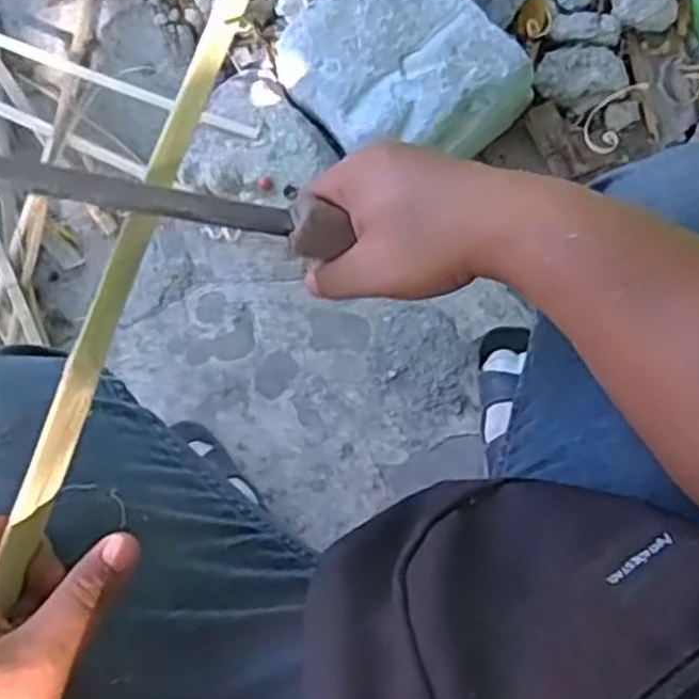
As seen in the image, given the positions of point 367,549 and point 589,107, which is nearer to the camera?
point 367,549

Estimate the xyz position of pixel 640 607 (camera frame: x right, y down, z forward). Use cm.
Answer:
(10.8, 9.5, 30.0)

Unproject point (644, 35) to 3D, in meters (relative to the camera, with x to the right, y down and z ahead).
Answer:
(0.320, -0.341, 0.824)

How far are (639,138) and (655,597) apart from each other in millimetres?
634

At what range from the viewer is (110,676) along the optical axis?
0.374 meters

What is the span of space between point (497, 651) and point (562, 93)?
2.220 ft

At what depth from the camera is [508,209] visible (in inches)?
14.02

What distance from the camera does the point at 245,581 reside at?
1.371ft

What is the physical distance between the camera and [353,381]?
80.8cm

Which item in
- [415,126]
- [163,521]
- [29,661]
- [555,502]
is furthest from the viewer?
[415,126]

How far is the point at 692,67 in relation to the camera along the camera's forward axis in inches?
31.55

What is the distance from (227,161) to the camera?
2.694 feet

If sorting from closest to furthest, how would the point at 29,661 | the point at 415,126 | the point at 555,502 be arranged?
the point at 29,661 < the point at 555,502 < the point at 415,126

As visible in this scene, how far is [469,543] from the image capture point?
1.093 ft

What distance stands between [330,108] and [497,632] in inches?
24.20

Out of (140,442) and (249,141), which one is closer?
(140,442)

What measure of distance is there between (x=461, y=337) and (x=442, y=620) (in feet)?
1.750

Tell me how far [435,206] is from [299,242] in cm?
6.9

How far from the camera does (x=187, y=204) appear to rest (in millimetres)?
380

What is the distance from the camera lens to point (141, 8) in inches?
36.03

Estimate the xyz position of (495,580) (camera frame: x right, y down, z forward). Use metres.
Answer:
(0.057, 0.088, 0.316)

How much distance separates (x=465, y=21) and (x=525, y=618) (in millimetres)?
639

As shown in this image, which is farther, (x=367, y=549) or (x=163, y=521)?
(x=163, y=521)
